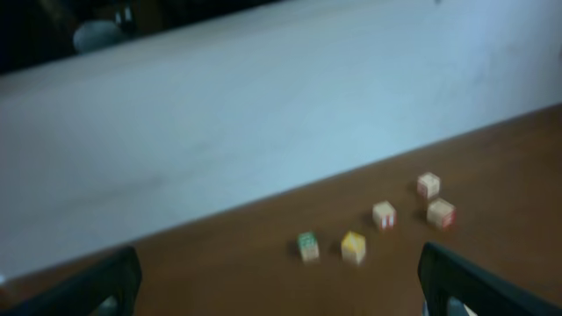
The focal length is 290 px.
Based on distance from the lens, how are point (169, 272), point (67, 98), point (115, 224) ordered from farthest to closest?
1. point (115, 224)
2. point (169, 272)
3. point (67, 98)

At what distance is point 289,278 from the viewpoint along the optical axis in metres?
0.474

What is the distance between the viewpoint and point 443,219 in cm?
48.5

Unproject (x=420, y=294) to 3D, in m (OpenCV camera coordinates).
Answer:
(0.199, 0.196, 0.407)

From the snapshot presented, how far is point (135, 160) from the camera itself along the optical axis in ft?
1.843

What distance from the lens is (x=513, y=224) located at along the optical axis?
0.473 metres

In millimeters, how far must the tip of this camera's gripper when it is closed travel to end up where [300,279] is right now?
410

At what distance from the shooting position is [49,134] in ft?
1.658

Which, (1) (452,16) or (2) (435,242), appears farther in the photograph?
(1) (452,16)

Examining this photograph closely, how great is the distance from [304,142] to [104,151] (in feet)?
1.311

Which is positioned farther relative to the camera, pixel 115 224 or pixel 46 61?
pixel 115 224

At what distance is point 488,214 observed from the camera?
1.642 feet

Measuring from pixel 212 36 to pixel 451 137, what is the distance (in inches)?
24.56

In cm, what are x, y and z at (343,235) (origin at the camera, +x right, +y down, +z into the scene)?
(11.5, 14.3, 53.0)

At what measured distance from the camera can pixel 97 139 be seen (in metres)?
0.526

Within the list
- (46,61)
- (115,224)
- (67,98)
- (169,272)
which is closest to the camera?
(46,61)

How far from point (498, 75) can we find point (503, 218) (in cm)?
37.4

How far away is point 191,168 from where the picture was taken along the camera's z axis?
1.961 feet

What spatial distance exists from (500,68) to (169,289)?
0.855 m

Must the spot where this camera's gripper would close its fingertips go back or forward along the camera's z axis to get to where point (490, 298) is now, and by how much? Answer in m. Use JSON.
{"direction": "back", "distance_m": 0.031}

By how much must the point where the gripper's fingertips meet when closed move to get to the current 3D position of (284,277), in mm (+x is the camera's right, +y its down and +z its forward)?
(6, 167, 383)

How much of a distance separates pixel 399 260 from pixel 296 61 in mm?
395

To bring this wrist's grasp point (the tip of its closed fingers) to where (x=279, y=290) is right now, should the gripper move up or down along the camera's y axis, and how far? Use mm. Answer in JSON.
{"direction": "down", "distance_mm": 180}

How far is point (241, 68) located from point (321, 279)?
1.292ft

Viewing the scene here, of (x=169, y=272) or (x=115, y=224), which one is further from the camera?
(x=115, y=224)

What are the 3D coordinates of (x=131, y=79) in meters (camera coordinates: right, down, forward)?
(-0.263, -0.138, 0.494)

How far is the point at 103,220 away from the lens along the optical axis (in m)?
0.606
